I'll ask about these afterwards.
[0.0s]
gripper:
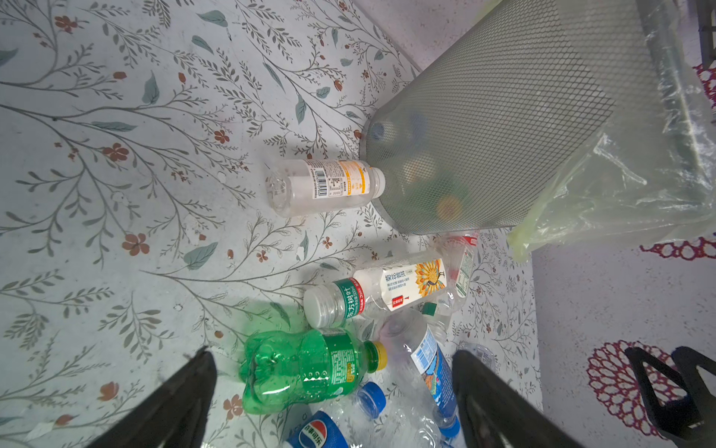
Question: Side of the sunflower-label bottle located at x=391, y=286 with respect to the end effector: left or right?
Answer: My answer: right.

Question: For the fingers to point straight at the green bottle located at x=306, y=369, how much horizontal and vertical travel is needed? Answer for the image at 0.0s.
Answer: Adjust 0.025m left and 0.121m down.

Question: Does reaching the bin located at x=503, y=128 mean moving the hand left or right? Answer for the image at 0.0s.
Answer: Should be right.

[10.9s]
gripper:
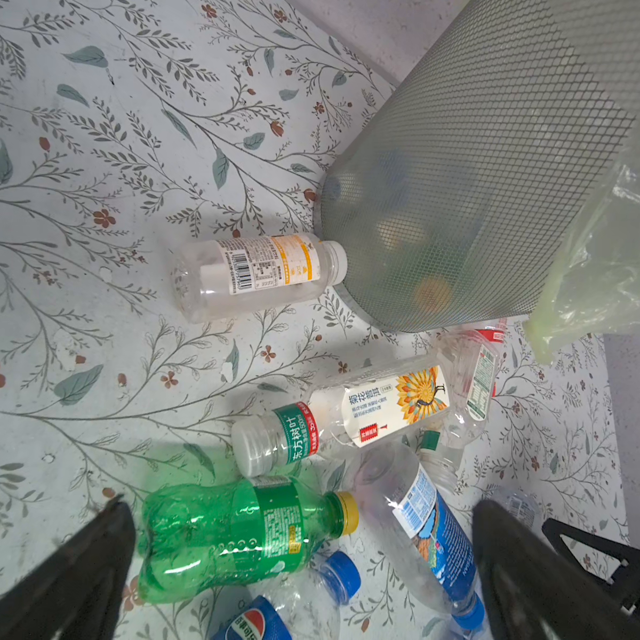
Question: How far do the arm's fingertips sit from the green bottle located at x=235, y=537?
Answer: About 0.160m straight-line.

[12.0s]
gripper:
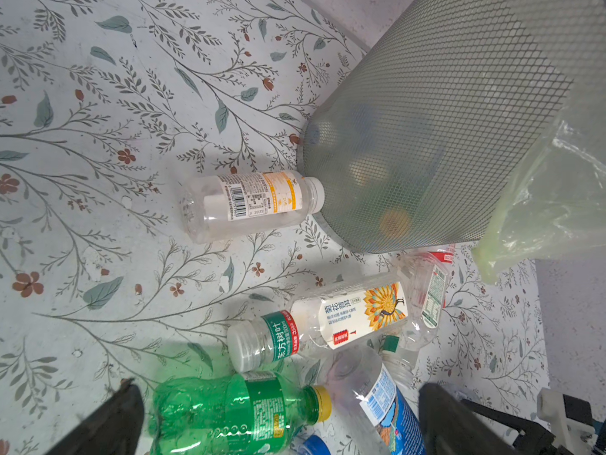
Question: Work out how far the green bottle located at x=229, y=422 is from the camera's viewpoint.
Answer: It's about 0.223m away.

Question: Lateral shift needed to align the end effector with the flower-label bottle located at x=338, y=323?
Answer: It comes to 0.055m right.

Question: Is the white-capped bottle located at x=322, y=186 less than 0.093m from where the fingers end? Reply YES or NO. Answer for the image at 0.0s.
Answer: NO.

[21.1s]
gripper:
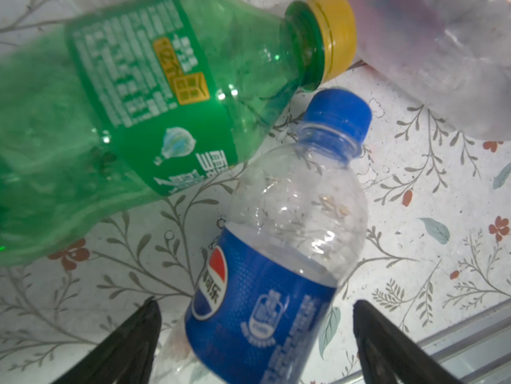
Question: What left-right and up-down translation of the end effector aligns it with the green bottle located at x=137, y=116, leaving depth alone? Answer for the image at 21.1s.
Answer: Correction is 0.032m left and 0.078m up.

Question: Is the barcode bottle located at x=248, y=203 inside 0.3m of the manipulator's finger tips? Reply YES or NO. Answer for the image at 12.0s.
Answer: YES.

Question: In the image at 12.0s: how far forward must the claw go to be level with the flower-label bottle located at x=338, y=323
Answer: 0.156m.

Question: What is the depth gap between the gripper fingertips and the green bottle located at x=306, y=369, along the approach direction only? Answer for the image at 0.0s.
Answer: 0.083m ahead.

